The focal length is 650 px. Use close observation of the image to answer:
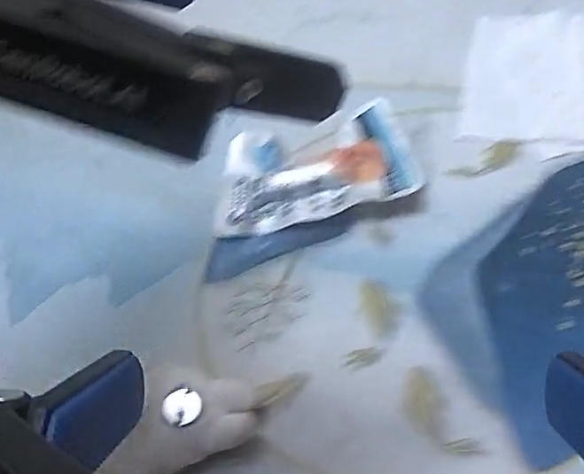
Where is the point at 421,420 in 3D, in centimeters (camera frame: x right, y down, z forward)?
(5.5, 8.0, 27.7)

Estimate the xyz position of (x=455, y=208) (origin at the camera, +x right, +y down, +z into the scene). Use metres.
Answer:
(0.089, -0.015, 0.354)

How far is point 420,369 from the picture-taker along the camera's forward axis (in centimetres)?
29.4

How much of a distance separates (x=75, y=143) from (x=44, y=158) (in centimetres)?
2.7

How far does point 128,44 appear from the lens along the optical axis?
0.133 m

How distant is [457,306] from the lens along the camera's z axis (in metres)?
0.312

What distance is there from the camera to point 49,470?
72 millimetres

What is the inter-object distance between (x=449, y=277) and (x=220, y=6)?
1.202ft

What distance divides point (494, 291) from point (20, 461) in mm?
273

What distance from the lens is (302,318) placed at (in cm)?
32.7

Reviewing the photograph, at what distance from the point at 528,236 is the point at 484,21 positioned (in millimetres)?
217

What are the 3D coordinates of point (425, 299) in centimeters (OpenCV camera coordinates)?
(6.5, 3.1, 31.9)

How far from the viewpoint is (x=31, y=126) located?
50.5 cm

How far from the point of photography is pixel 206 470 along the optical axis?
0.281 meters

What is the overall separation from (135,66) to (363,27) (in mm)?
394

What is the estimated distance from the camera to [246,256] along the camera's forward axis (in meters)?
0.362

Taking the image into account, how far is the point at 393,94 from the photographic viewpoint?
432mm

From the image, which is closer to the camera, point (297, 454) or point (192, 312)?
point (297, 454)

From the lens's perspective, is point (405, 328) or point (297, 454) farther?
point (405, 328)

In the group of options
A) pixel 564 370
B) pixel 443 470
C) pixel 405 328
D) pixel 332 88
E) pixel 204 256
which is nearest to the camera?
pixel 564 370

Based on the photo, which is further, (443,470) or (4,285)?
(4,285)

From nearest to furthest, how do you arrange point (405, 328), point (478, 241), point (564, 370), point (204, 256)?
point (564, 370)
point (405, 328)
point (478, 241)
point (204, 256)

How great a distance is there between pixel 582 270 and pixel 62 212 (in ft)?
1.052
